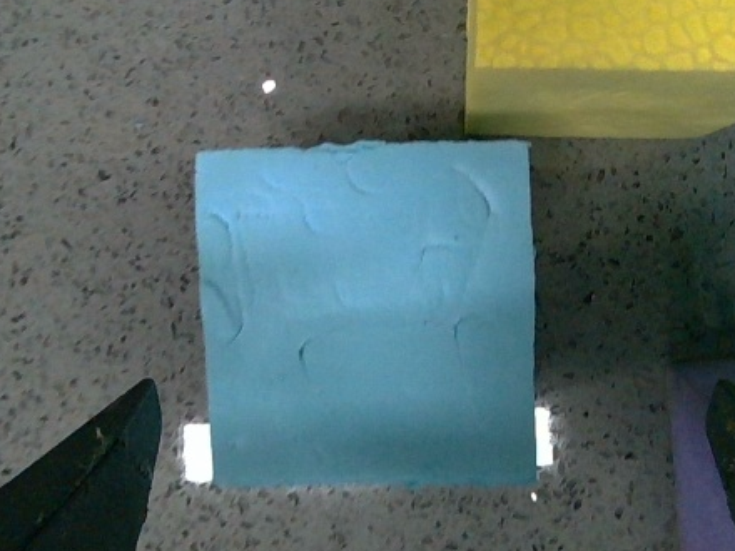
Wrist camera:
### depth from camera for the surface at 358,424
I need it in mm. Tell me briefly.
Roughly 116 mm.

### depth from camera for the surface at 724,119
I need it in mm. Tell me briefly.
Roughly 137 mm.

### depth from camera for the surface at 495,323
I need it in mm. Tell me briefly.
Roughly 113 mm.

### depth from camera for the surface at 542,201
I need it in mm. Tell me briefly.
Roughly 165 mm.

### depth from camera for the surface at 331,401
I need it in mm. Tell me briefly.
Roughly 116 mm.

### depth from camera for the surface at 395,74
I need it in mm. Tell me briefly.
Roughly 169 mm.

